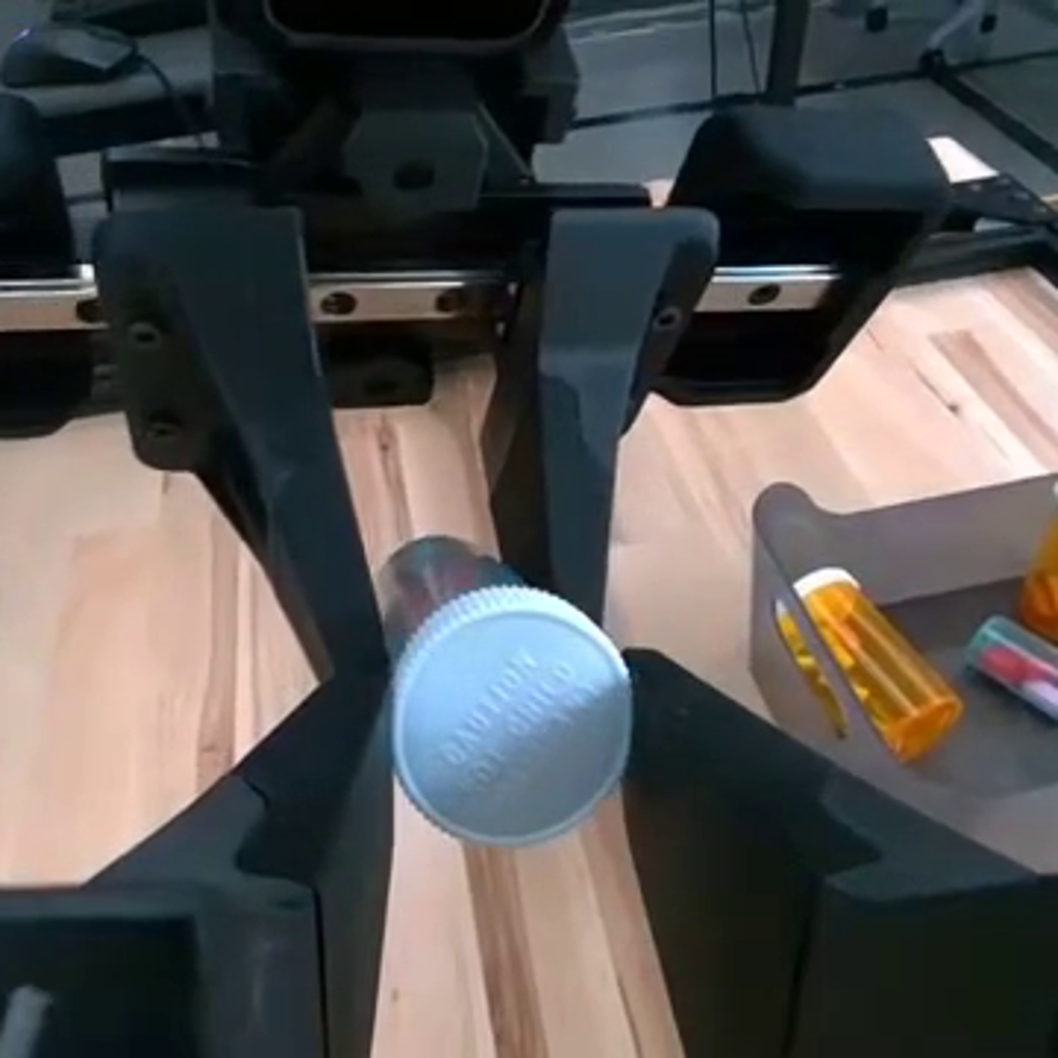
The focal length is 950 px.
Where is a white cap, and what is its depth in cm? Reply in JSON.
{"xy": [512, 692], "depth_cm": 9.7}
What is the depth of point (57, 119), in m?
0.809
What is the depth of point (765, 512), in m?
0.356
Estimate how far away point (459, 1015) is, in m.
0.317
